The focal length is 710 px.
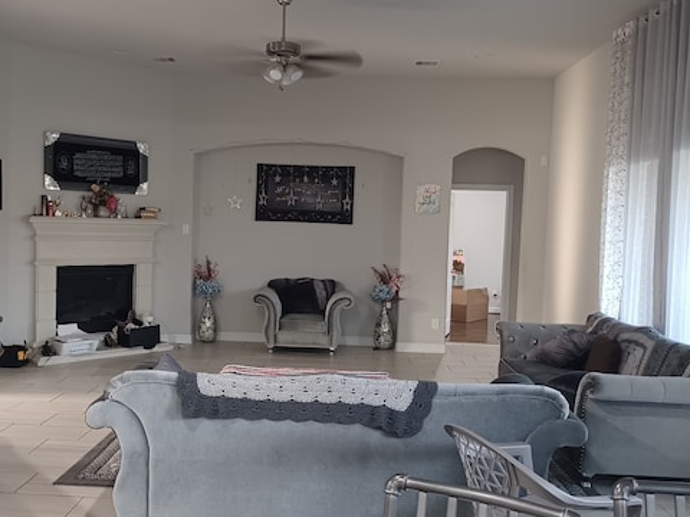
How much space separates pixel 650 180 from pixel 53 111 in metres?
5.66

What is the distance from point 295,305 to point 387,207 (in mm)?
1611

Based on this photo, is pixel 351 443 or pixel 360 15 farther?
pixel 360 15

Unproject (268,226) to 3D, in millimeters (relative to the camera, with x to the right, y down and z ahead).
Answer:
(-933, -392, 8547)

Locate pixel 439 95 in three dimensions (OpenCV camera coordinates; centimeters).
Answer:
(108, -188, 824)

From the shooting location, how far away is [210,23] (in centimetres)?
595

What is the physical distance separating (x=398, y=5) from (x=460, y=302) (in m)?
6.42

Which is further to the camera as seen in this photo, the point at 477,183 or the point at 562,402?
the point at 477,183

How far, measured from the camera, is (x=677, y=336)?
474cm

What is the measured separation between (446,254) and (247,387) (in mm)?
5717

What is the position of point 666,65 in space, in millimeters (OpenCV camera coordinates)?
(2209, -1332, 5021)

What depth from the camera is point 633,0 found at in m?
5.22

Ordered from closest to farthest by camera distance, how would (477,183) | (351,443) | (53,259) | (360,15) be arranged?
(351,443) < (360,15) < (53,259) < (477,183)

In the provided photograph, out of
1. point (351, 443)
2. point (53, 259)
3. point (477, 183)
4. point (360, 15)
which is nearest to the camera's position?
point (351, 443)

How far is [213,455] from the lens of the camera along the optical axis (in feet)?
9.42

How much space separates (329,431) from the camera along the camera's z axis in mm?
2870

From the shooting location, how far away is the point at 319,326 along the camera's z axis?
7915 millimetres

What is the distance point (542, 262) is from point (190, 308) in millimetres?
4125

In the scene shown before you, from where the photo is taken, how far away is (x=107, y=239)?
24.9 ft

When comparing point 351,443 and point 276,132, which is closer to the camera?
point 351,443

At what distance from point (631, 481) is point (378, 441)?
1.45 metres

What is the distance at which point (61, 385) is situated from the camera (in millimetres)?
6037

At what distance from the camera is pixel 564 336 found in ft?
17.8
